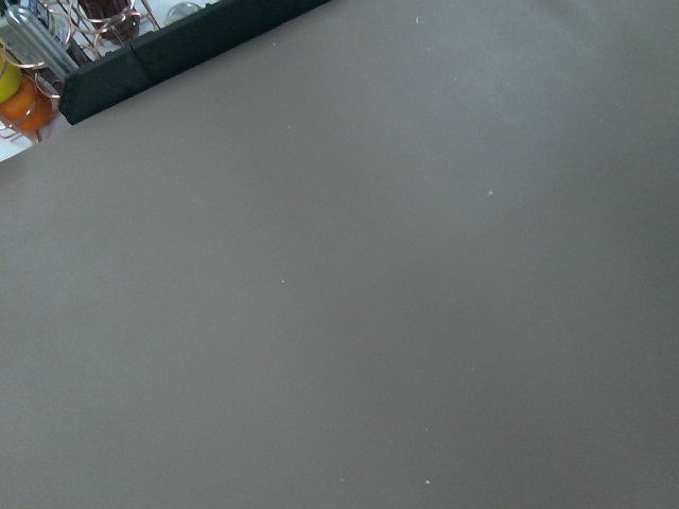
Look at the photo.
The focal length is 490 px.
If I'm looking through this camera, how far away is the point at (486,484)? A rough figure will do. 39 centimetres
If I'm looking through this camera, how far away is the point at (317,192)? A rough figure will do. 50 centimetres
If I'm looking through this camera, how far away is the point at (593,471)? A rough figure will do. 38 centimetres
